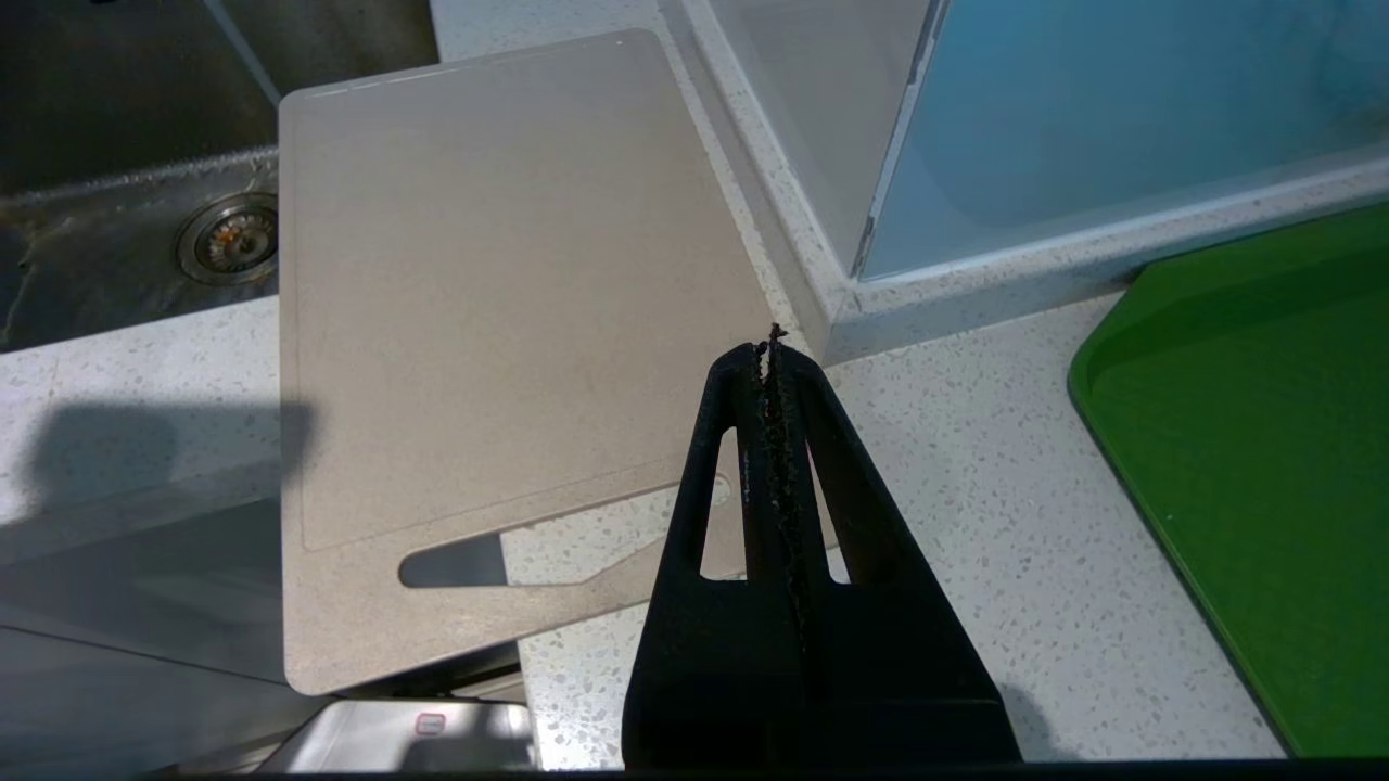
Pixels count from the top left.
| the cutting board at 523,291 width | 24.7 cm |
